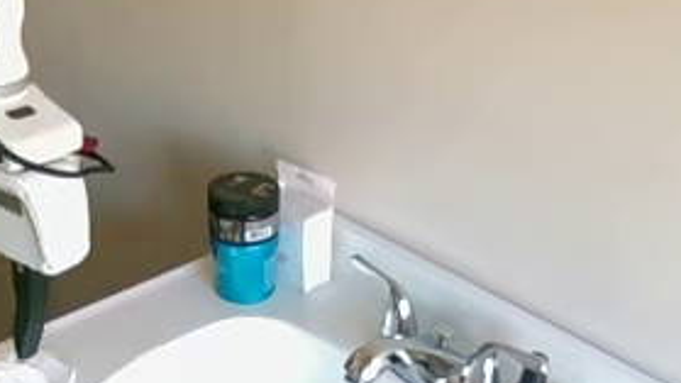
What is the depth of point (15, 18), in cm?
64.4
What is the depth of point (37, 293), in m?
0.72
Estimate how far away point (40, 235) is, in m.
0.66
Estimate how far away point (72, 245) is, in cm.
67.5
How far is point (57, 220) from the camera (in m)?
0.66
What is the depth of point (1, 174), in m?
0.65
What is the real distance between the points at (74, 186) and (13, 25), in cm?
11.4
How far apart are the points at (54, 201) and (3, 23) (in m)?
0.12
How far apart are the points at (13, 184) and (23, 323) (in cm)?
12.7
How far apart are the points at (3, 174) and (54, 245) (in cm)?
5.8
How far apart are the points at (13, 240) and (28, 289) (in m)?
0.04
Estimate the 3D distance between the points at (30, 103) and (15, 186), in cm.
6.6
